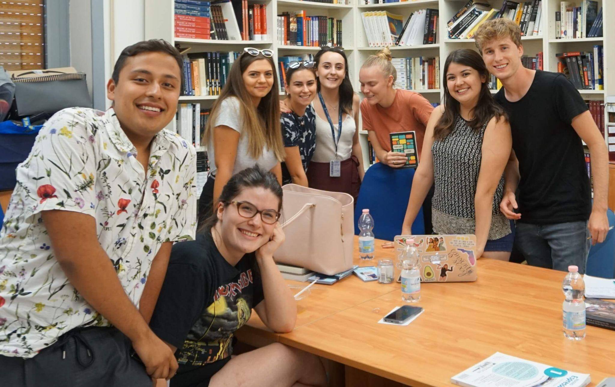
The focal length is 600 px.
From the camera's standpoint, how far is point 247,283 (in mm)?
1960

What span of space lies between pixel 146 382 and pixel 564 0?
4.21 m

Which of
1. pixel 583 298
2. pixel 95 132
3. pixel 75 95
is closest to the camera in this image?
pixel 95 132

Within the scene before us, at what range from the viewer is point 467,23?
4.81 metres

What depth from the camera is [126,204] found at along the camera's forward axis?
145 cm

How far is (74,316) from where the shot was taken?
1395 millimetres

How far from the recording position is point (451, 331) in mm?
1862

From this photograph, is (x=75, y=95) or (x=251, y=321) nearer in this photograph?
(x=251, y=321)

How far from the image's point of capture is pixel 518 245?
108 inches

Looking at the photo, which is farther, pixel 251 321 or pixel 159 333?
pixel 251 321

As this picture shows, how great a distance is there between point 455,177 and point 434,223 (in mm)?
293

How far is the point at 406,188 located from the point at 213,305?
1589mm

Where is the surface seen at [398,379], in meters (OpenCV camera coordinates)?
(0.24, 0.49, 1.60)

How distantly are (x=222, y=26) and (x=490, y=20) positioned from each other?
2403mm

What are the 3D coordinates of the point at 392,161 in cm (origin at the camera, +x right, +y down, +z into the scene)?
(44, -17, 312)

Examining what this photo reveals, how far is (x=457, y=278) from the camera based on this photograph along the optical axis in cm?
233

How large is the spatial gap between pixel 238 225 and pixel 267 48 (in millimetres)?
3124

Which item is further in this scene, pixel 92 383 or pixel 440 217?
pixel 440 217

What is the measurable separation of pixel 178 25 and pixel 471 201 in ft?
8.28

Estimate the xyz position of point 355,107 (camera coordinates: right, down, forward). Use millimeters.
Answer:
(299, -543, 3791)

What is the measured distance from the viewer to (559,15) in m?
4.45

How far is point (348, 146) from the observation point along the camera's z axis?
363cm

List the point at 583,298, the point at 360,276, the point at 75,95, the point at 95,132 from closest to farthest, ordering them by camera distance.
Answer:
the point at 95,132, the point at 583,298, the point at 360,276, the point at 75,95
